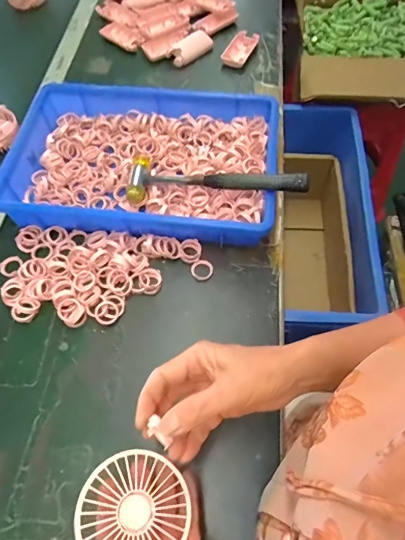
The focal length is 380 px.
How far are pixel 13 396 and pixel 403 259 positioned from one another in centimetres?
69.5

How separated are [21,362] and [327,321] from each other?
454 mm

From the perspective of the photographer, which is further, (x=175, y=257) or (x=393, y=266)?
(x=393, y=266)

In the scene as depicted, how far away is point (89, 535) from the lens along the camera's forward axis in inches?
11.14

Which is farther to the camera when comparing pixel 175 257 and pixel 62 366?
pixel 175 257

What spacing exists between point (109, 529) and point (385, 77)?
104.3 cm

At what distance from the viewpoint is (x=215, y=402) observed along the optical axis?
0.973 ft

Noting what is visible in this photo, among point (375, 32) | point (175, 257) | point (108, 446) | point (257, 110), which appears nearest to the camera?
point (108, 446)

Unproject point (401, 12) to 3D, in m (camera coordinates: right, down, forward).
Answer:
(0.500, -0.648, 0.956)

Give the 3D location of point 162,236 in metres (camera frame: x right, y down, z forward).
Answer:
(-0.054, -0.045, 0.511)

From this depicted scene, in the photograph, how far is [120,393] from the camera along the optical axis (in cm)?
42.9

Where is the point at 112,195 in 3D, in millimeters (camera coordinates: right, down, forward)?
(-130, -107, 548)

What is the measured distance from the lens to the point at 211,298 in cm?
48.2

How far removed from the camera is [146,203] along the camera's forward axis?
53.2 centimetres

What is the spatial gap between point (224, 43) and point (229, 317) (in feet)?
1.801

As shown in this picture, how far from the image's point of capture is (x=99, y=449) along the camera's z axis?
400mm

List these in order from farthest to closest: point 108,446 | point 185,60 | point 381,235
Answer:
point 381,235 → point 185,60 → point 108,446

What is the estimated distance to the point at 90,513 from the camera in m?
0.288

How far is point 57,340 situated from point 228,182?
28.9cm

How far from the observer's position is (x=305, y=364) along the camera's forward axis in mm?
323

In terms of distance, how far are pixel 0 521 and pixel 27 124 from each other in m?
0.496

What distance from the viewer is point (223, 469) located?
40.0cm

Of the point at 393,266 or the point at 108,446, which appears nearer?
the point at 108,446
